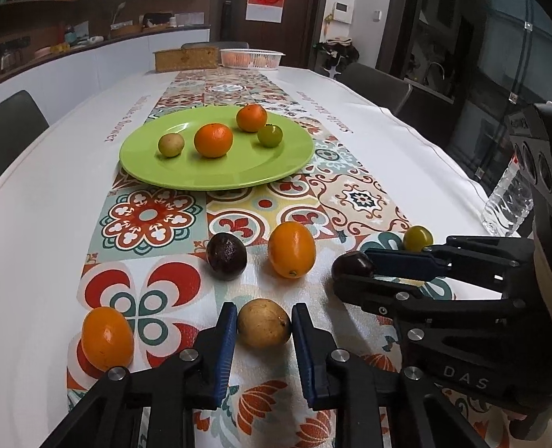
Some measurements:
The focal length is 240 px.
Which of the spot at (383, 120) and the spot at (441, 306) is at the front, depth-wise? spot at (441, 306)
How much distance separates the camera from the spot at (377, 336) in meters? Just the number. 0.133
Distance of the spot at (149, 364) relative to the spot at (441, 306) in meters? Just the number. 0.147
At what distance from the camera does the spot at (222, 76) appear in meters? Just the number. 0.656
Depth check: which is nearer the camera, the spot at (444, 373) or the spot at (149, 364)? spot at (444, 373)
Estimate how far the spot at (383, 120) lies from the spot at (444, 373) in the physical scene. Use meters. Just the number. 0.573
